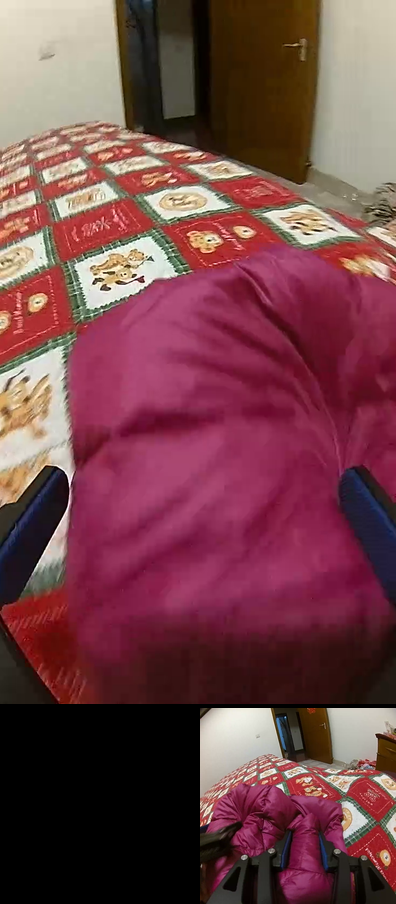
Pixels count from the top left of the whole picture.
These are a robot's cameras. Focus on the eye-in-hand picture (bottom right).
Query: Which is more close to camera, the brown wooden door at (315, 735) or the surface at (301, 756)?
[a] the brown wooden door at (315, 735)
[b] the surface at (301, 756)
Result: a
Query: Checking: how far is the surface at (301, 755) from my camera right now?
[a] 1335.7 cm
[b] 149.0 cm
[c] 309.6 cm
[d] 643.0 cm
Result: c
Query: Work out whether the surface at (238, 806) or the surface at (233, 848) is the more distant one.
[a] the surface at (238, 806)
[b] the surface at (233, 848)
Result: a
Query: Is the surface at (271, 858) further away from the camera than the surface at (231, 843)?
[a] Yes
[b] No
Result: b
